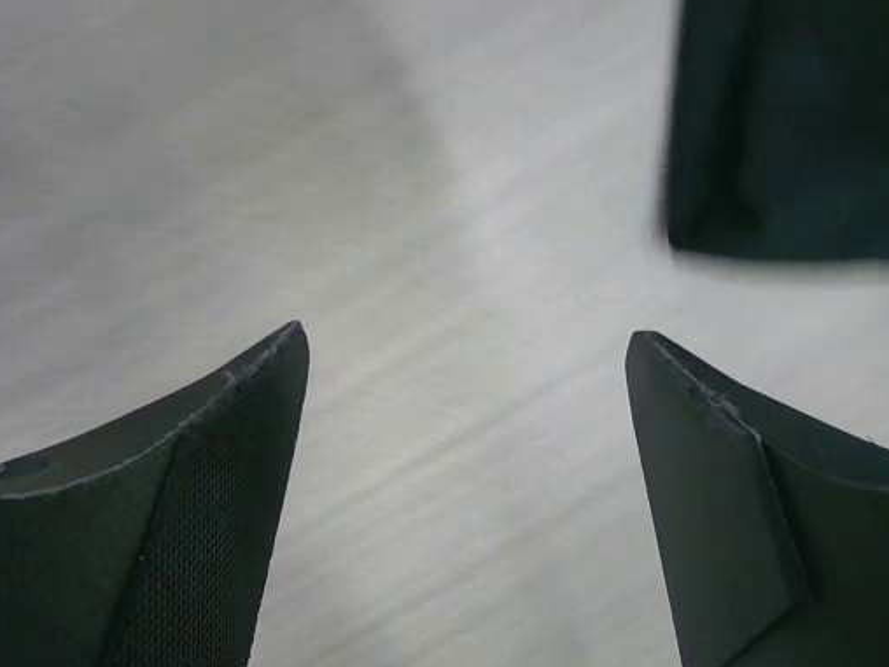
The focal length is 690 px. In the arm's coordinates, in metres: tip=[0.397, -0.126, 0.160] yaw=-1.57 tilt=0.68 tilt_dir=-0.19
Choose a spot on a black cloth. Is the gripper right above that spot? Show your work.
Black cloth: pixel (861, 90)
Where the gripper would land: (425, 227)
Error right in the image ~ 0.192 m
Error up in the image ~ 0.057 m
Image right, in the arm's axes = (cos(yaw), sin(yaw)) = (cos(-1.57), sin(-1.57)) = (0.001, -1.000)
Image up, in the arm's axes = (-sin(yaw), cos(yaw)) = (1.000, 0.001)
Move = error right * image right + error up * image up = 0.192 * (0.001, -1.000) + 0.057 * (1.000, 0.001) = (0.057, -0.192) m
Goal = tip + move = (0.397, -0.126) + (0.057, -0.192) = (0.454, -0.318) m
Length of the move = sqrt(0.057**2 + (-0.192)**2) = 0.200 m
Lined up (within 0.02 m)? 0.200 >= 0.02, so no
